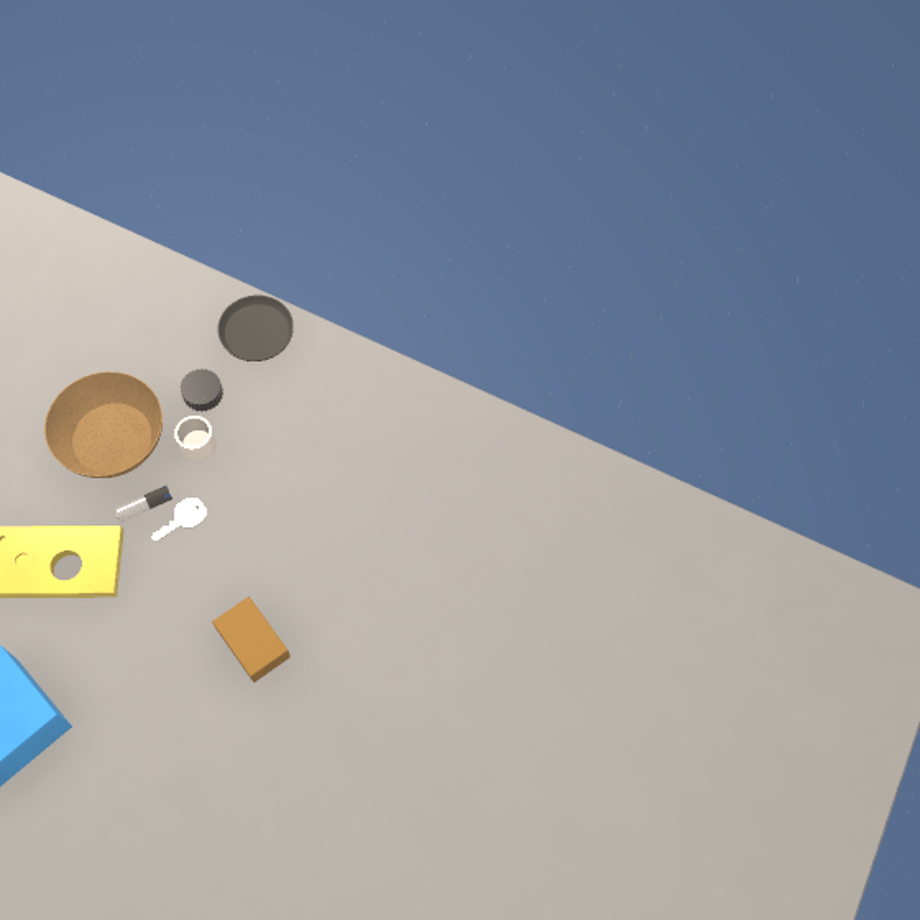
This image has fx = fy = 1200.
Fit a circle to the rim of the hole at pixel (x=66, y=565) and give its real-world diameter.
2.8 cm
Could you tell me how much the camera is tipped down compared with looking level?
66°
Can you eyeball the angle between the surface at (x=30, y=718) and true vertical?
90°
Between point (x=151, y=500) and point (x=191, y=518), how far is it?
3.9 cm
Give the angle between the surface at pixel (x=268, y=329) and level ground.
0°
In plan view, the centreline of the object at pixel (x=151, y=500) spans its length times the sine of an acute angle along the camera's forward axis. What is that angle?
28°
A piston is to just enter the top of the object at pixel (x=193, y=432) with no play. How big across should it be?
2.9 cm
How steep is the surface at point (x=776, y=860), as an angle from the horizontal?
0°
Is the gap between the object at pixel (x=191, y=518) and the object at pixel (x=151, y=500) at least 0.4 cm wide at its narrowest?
yes
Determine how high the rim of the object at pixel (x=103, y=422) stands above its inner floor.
3.2 cm
